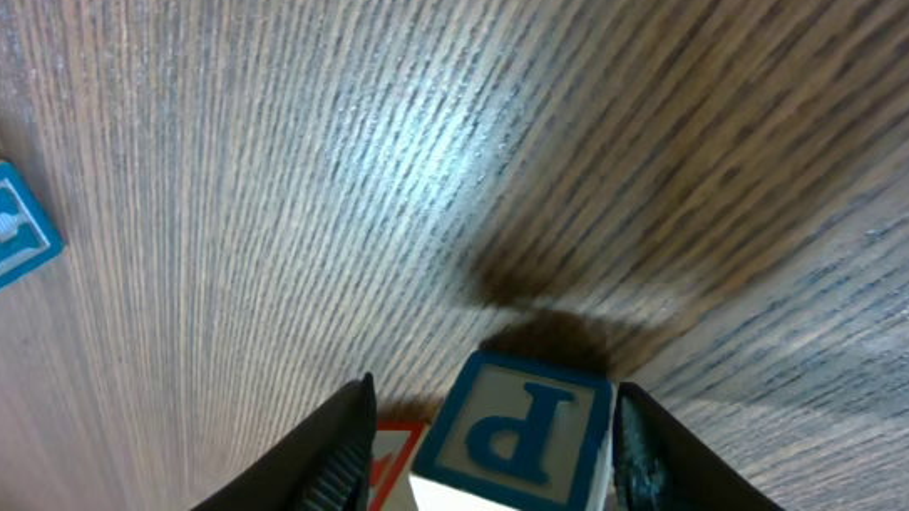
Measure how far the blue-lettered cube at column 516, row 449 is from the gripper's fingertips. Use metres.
0.008 metres
